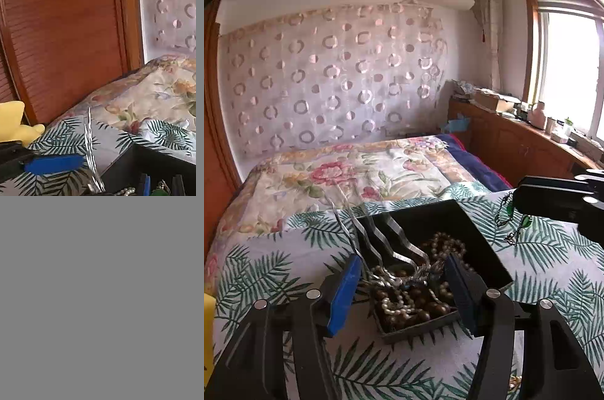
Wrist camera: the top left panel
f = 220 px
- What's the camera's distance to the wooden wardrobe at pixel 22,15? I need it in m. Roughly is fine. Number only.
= 0.85
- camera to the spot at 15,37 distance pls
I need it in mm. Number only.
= 851
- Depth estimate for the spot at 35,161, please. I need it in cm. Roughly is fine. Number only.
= 19
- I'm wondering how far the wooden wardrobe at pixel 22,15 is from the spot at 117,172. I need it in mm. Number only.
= 825
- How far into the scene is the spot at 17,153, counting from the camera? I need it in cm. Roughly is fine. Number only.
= 20
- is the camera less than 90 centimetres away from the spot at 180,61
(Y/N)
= N
